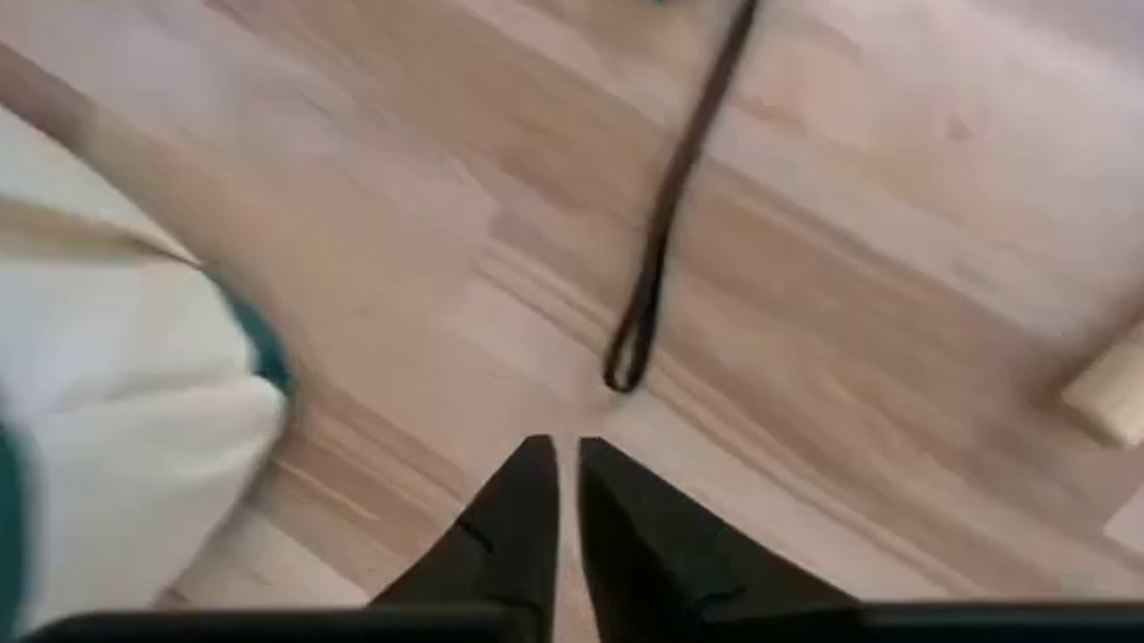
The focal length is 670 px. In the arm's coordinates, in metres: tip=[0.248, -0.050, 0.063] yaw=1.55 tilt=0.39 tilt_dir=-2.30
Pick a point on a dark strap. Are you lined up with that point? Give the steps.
Dark strap: pixel (634, 335)
Where the gripper would land: (637, 382)
Error right in the picture ~ -0.002 m
Error up in the picture ~ 0.013 m
Picture right, in the arm's axes = (cos(yaw), sin(yaw)) = (cos(1.55), sin(1.55)) = (0.021, 1.000)
Picture up, in the arm's axes = (-sin(yaw), cos(yaw)) = (-1.000, 0.021)
Move = error right * picture right + error up * picture up = -0.002 * (0.021, 1.000) + 0.013 * (-1.000, 0.021) = (-0.013, -0.002) m
New position = tip + move = (0.248, -0.050) + (-0.013, -0.002) = (0.235, -0.052) m
Distance to move = sqrt((-0.013)**2 + (-0.002)**2) = 0.013 m
Lined up (within 0.02 m)? 0.013 < 0.02, so yes
